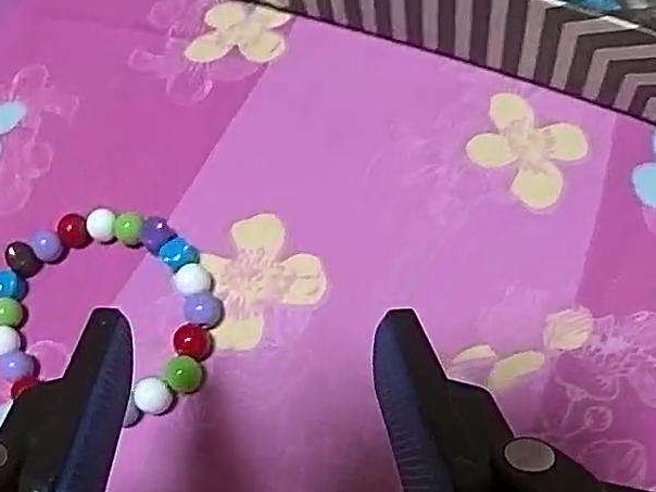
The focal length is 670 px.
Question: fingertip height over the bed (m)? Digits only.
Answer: 0.038

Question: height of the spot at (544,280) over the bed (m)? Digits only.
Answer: 0.000

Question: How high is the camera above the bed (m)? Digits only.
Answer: 0.162

